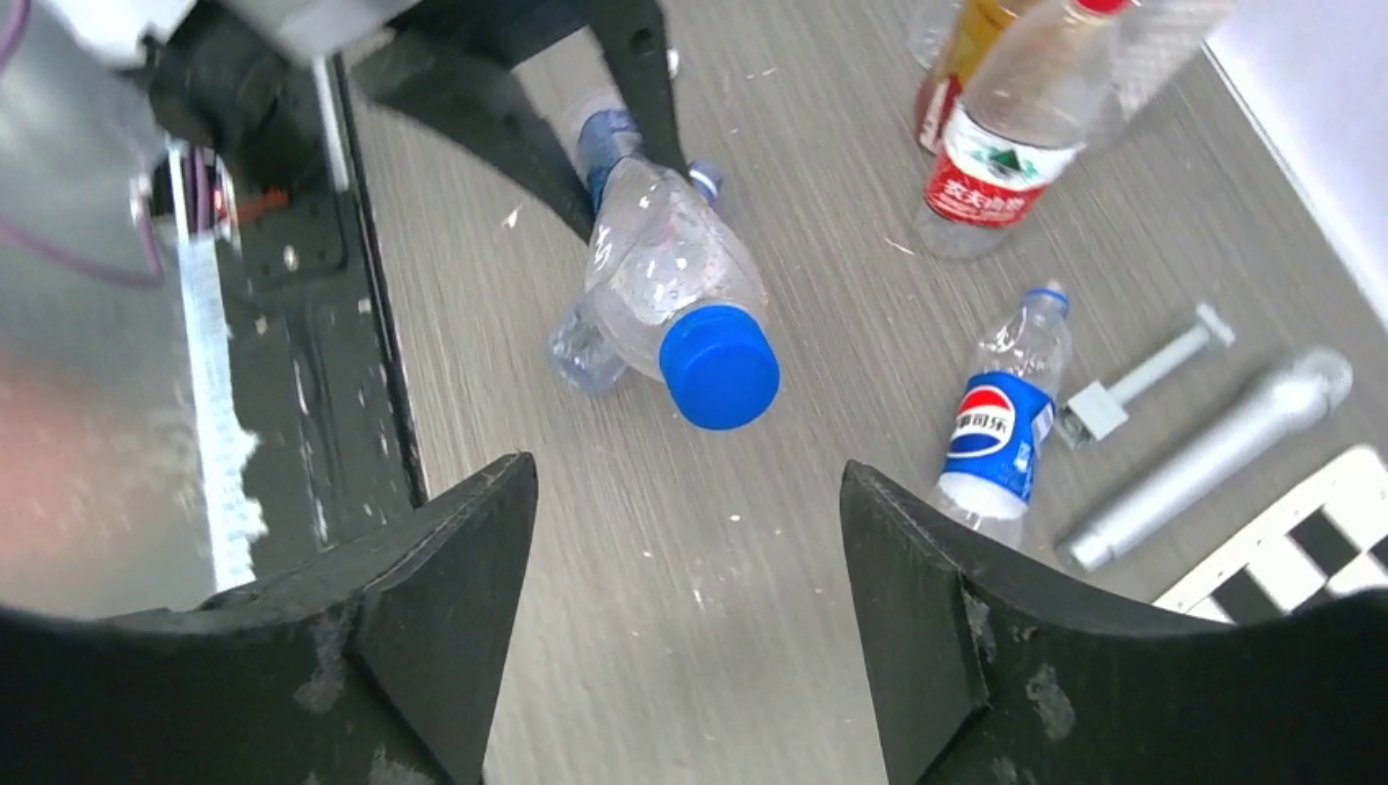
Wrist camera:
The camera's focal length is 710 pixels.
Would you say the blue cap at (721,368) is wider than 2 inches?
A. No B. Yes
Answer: A.
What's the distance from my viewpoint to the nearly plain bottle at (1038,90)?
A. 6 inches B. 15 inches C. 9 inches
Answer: B.
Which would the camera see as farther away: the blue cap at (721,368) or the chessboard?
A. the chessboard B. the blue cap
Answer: A.
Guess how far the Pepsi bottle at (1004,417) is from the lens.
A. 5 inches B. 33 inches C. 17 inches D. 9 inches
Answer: C.
